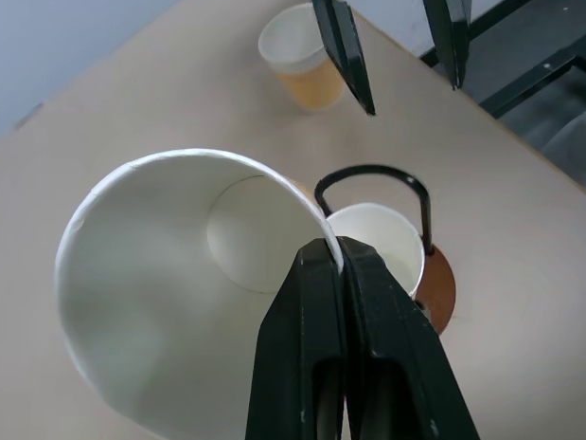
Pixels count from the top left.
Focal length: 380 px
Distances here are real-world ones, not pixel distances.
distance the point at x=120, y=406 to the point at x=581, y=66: 125.6cm
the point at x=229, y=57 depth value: 46.5cm
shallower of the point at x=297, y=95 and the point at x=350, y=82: the point at x=350, y=82
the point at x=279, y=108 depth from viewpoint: 40.6cm
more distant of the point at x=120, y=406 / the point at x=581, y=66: the point at x=581, y=66
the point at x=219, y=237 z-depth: 15.4cm
